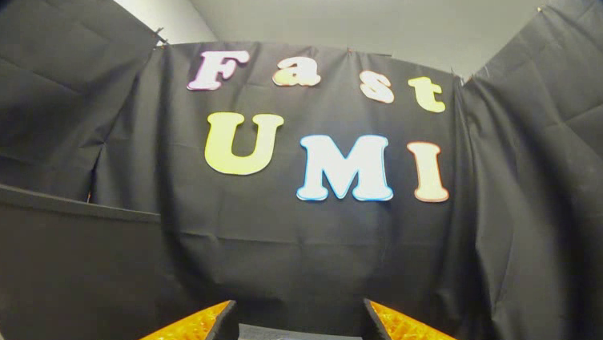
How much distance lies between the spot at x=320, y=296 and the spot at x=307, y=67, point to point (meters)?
around 1.195m

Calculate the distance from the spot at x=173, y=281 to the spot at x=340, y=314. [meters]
around 0.629m

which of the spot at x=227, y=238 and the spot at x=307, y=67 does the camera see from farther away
the spot at x=307, y=67

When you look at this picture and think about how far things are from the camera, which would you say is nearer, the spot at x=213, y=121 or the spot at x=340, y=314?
the spot at x=340, y=314

